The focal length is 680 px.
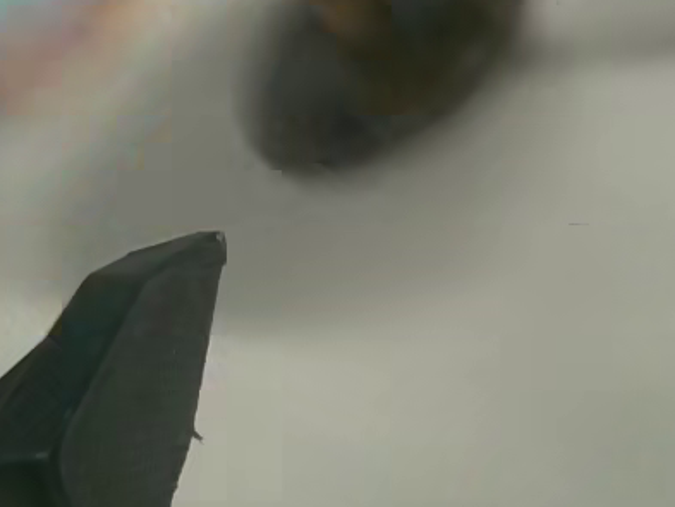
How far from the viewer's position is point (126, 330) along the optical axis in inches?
2.84

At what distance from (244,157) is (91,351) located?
0.27m

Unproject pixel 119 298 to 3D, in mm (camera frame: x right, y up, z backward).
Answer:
(-23, -5, -76)

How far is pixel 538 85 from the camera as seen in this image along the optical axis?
0.25 metres

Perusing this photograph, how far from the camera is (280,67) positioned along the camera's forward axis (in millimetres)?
347

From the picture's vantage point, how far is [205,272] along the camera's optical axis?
9.8cm

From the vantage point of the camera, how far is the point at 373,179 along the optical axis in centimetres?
27.2

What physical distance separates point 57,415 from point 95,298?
0.054 ft

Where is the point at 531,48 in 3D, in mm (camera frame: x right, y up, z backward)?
(77, 82, -260)

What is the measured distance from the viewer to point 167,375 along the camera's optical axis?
0.08 m

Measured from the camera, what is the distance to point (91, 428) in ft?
0.22

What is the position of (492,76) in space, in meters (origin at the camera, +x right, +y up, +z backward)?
(0.062, 0.071, -0.264)

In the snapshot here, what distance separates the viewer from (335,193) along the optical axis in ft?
0.92

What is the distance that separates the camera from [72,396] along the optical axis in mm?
65
